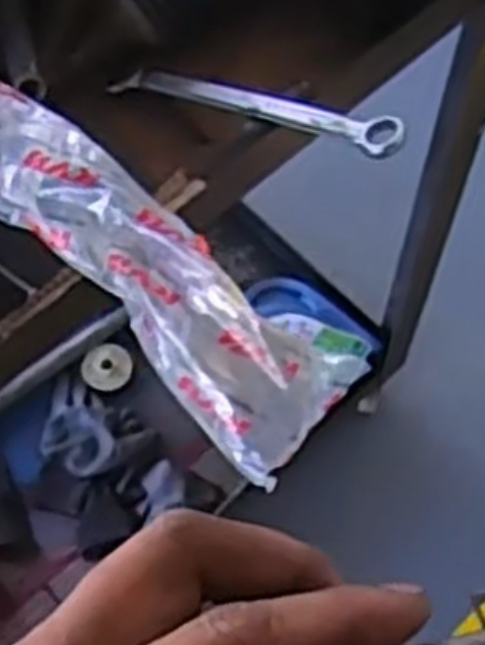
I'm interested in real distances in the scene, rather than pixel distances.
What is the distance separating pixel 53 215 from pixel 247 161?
0.483 feet

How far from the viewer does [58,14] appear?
29.35 inches

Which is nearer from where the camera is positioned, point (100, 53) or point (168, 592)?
point (168, 592)

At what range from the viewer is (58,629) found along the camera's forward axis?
22.9cm

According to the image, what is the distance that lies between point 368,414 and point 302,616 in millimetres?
1231

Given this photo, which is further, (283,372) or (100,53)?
(100,53)

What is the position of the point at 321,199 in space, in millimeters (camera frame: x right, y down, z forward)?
(103, -157, 1471)

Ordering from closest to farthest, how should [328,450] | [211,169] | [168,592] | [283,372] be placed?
[168,592] → [283,372] → [211,169] → [328,450]

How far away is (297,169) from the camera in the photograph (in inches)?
57.37

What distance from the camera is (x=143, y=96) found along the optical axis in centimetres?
74.7

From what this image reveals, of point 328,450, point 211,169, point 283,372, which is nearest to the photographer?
point 283,372

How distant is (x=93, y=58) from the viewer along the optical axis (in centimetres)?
75.2

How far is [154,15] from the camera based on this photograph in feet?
2.39

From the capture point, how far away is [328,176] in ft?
4.80

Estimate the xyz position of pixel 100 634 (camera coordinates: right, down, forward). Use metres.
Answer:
(-0.030, 0.065, 0.229)

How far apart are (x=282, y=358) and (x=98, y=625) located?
1.228 feet

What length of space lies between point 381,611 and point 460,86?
76.4 cm

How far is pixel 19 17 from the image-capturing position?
2.406ft

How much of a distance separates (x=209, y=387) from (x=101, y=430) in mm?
799

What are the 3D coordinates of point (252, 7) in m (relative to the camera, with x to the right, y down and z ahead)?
(0.007, -0.198, 0.740)

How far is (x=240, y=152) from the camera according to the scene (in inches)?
27.41

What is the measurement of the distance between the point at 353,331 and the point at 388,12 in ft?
2.37
